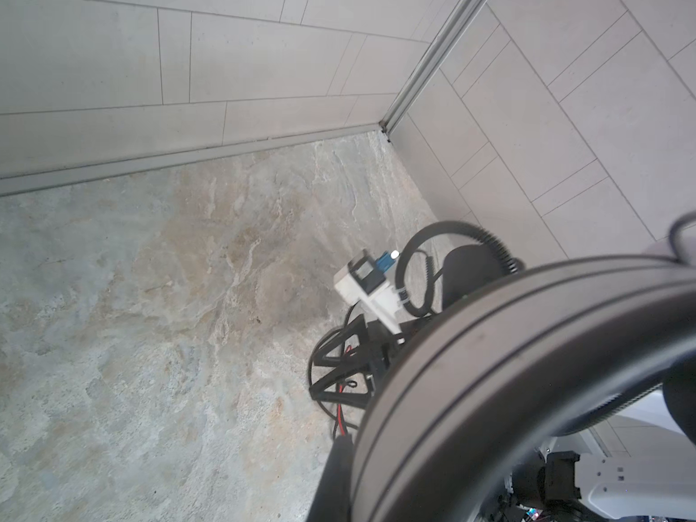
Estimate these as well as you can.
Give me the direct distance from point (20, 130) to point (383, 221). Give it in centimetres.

Roughly 55.6 cm.

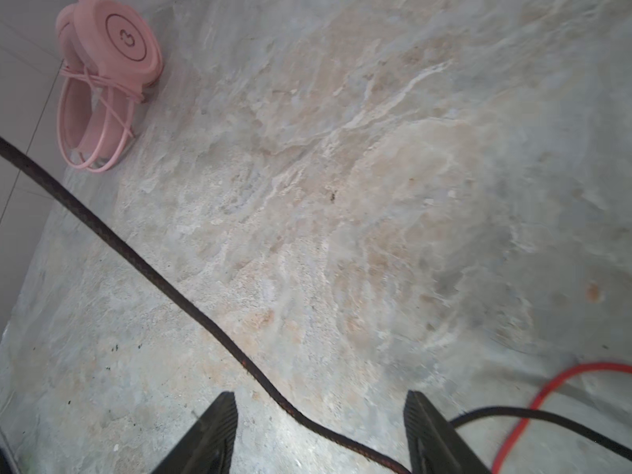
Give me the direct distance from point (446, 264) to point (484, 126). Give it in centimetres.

Roughly 9.7 cm.

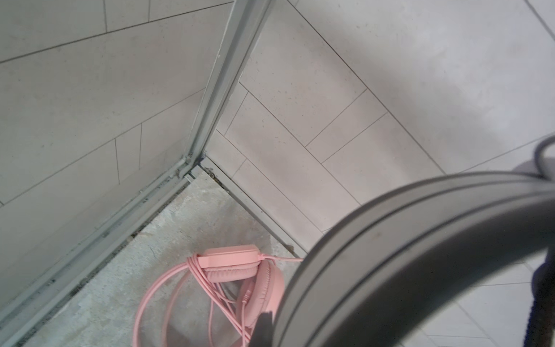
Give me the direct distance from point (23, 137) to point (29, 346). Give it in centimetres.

Roughly 27.8 cm.

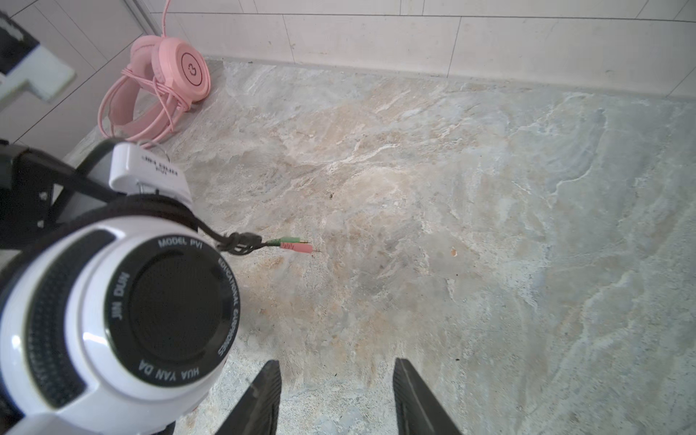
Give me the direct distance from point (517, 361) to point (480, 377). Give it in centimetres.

Roughly 3.9 cm.

